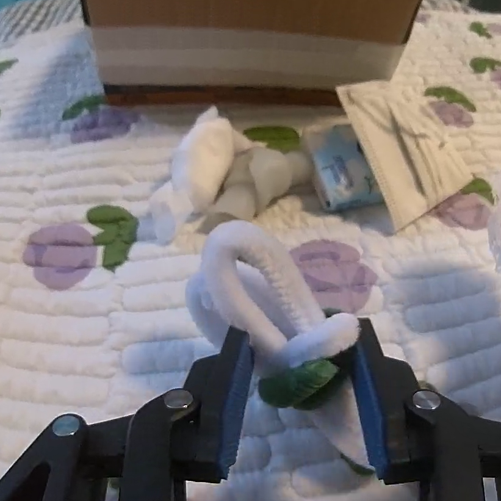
If detections are sorted by top-left-origin y in ascending order, which comes first, the blue tissue pack or the white knot?
Answer: the blue tissue pack
In the image, which direction should the white knot be nudged to increase its distance from the blue tissue pack, left or right?
Answer: left
Which of the white knot or the blue tissue pack survives longer if the picture is cropped downward from its top?
Answer: the white knot
Sweeping your eyes across this photo in one direction, from which side, left or right, should you start so that the blue tissue pack is seen before the white knot?
Answer: right
Assuming the blue tissue pack and the white knot were identical in real size, which would cover fewer pixels, the white knot or the blue tissue pack?
Answer: the blue tissue pack
